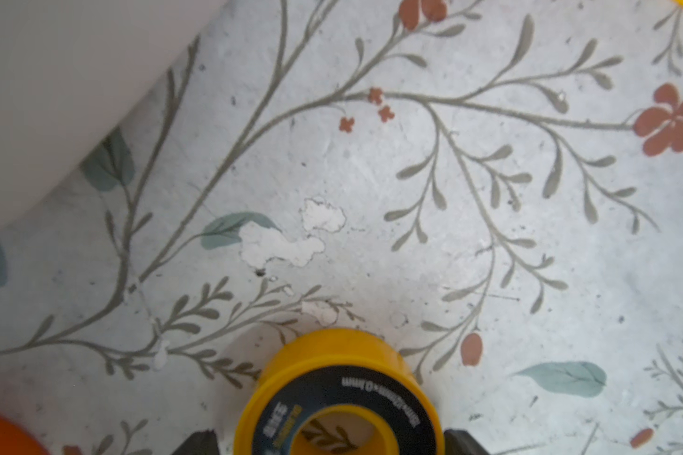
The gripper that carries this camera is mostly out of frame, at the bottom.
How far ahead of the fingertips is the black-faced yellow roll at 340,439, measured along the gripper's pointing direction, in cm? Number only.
0.5
